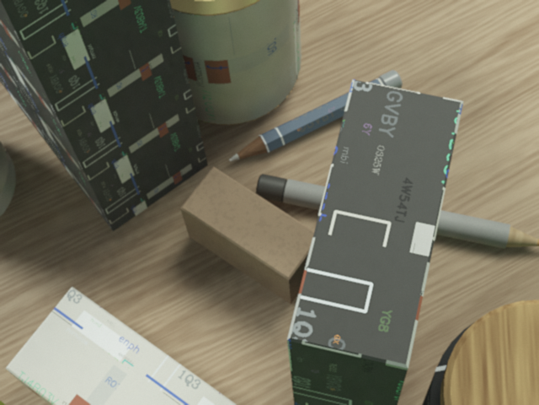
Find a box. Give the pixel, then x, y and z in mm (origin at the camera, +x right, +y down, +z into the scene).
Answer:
[371, 247], at (31, 14, 334)

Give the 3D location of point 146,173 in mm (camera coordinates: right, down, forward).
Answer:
(-57, -13, 508)

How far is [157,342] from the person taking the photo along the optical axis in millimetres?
512

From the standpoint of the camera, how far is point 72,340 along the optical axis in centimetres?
47.9

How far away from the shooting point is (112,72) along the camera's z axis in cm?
42.2

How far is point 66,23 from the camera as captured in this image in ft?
1.242

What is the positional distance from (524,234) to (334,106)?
0.111 m

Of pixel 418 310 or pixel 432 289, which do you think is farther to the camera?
pixel 432 289

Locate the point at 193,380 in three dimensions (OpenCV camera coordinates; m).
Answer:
(-0.033, 0.076, 0.470)

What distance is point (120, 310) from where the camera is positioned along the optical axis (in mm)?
519

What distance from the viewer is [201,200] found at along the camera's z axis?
0.498m

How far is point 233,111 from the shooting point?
53.7cm

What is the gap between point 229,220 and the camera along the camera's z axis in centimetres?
49.4

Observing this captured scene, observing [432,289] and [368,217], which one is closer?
[368,217]

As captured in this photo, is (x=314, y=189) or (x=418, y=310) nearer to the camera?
(x=418, y=310)

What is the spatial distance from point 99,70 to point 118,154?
68 mm

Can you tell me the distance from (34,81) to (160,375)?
14.0 cm

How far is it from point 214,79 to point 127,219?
8.3 centimetres
